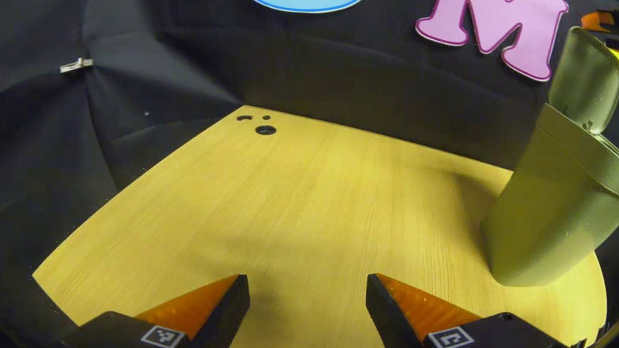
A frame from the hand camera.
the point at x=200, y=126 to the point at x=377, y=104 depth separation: 0.150m
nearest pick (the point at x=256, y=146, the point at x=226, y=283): the point at x=226, y=283
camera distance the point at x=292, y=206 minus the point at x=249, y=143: -0.158m
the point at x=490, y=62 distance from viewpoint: 0.400m
